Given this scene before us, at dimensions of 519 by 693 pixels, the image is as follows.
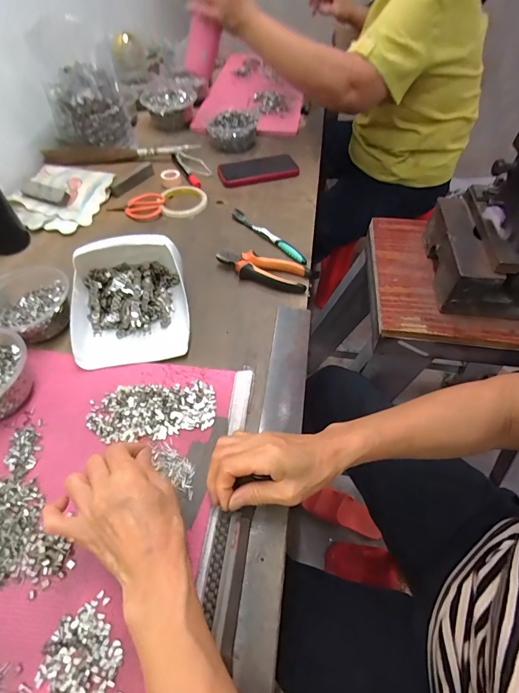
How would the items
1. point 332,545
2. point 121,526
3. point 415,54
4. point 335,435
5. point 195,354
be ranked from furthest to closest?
point 332,545
point 415,54
point 195,354
point 335,435
point 121,526

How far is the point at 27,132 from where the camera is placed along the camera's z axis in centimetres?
74.2

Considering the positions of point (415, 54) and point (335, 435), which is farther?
point (415, 54)

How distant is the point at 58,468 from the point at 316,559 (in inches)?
31.77

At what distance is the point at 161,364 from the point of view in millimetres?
458

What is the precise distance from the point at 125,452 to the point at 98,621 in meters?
0.141

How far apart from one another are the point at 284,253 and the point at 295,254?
0.023 meters

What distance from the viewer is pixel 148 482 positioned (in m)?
0.297

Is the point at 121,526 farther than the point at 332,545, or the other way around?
the point at 332,545

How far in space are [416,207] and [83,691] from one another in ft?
4.095

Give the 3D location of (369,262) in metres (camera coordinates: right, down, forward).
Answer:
(0.215, -0.164, 0.686)

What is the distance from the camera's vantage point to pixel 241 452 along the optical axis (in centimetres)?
32.6

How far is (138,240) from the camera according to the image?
0.485 metres

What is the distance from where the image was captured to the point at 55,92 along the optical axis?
693mm

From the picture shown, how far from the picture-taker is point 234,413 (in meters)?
0.416

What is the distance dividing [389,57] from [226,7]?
1.115 ft

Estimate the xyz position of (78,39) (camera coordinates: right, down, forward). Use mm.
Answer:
(-353, -598, 684)

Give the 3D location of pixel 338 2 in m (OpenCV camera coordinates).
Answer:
(0.228, -0.993, 1.012)

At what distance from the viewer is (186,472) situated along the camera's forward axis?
37.5 cm

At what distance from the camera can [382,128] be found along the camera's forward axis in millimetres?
930

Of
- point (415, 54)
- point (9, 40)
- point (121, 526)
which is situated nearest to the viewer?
point (121, 526)

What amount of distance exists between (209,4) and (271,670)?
3.292 feet

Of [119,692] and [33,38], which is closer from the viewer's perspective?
[119,692]
